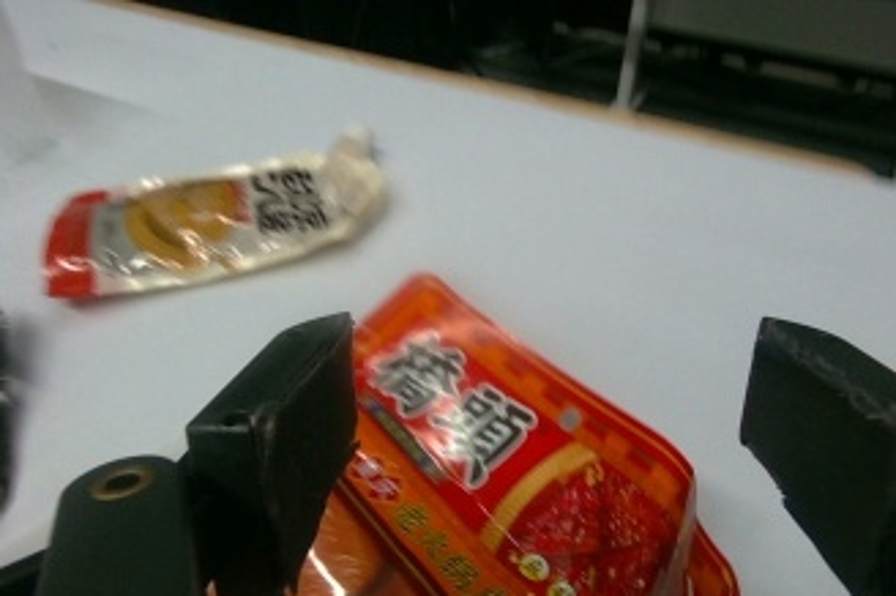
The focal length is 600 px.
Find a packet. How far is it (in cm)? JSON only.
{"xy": [165, 233], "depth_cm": 27.8}
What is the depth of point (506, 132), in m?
0.382
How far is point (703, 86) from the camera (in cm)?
183.7
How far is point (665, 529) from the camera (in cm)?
17.1
